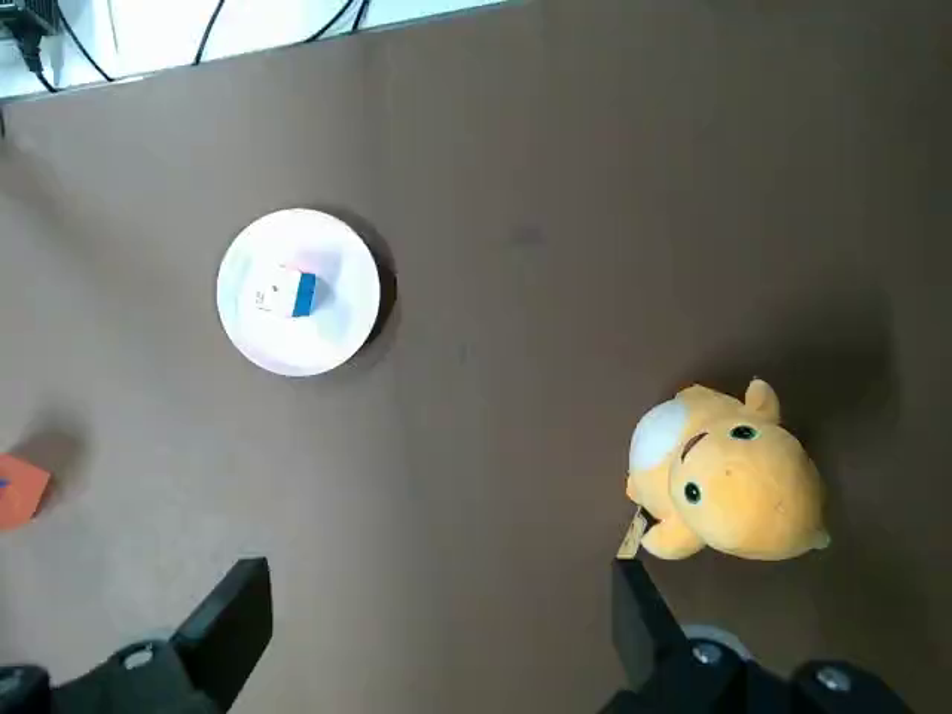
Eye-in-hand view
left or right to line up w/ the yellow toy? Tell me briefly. Relative to the end effector, the yellow toy falls on the right.
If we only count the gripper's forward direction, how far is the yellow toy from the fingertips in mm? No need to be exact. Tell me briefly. The approach depth from the fingertips to the yellow toy is about 264 mm.
